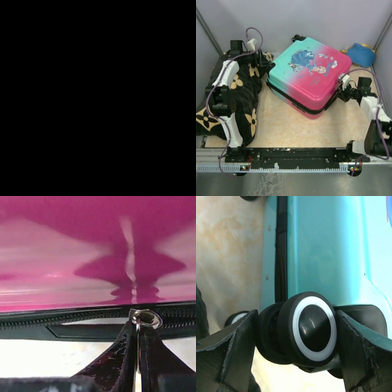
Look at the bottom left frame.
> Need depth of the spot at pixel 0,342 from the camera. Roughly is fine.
27 cm
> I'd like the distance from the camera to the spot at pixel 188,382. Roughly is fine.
3 cm
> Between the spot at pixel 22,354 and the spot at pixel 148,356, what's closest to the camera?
the spot at pixel 148,356
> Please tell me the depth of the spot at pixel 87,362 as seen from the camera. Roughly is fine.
25 cm
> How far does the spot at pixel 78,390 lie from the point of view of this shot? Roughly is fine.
3 cm
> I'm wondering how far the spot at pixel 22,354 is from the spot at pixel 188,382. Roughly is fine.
25 cm
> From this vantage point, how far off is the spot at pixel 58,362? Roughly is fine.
26 cm
